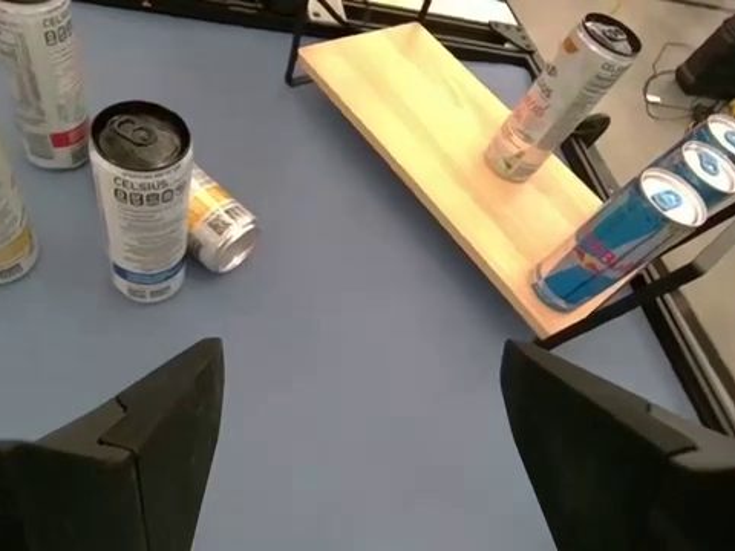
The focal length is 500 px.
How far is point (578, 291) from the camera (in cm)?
41.3
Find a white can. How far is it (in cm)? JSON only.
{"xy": [29, 23], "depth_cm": 31.7}
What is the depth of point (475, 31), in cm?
72.4
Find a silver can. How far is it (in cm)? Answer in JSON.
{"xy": [601, 45], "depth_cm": 38.6}
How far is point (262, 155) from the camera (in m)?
0.501
